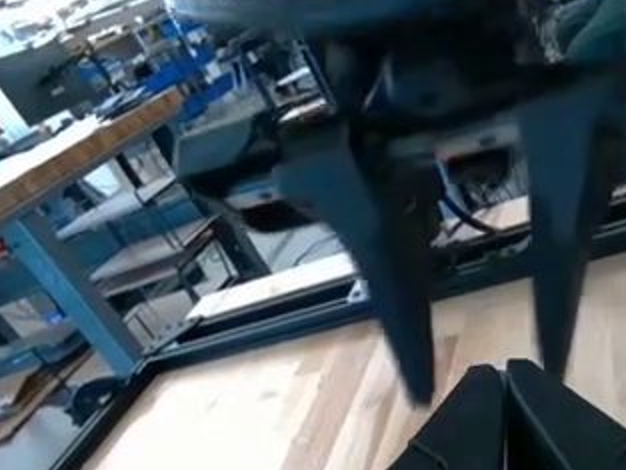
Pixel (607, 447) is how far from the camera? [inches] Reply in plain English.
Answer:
Pixel (607, 447) has a depth from the camera of 2.6 in.
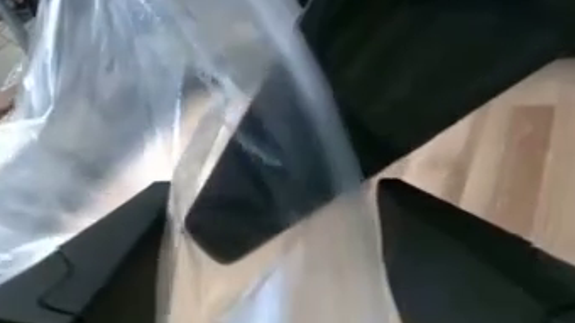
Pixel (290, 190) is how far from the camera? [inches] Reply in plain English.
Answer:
Pixel (290, 190) has a depth from the camera of 4.2 in.
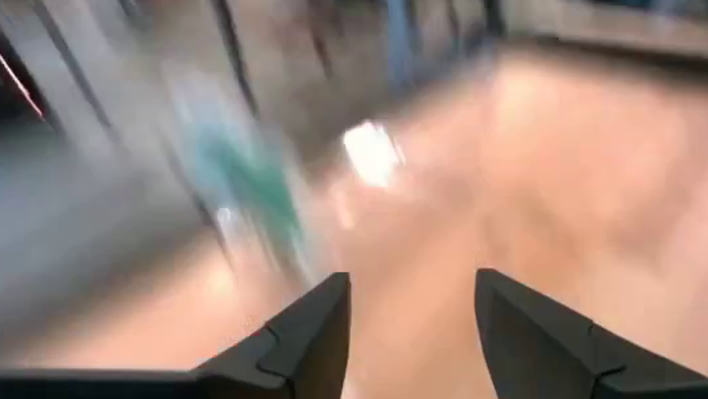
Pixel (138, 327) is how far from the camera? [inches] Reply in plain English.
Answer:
Pixel (138, 327) has a depth from the camera of 14.7 in.
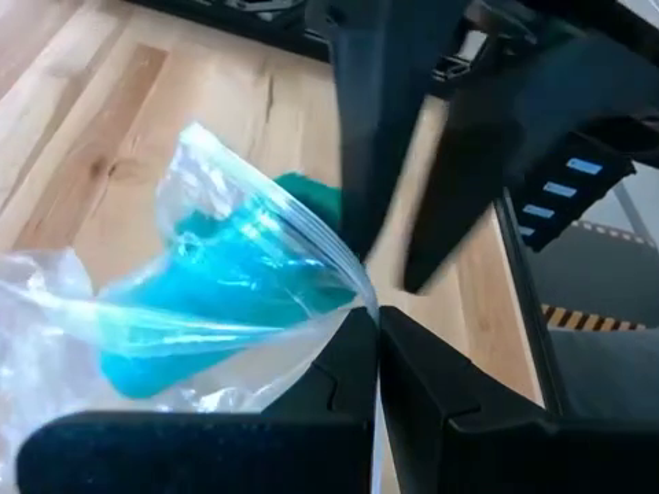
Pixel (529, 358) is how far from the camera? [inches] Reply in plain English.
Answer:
Pixel (529, 358) has a depth from the camera of 12.8 in.
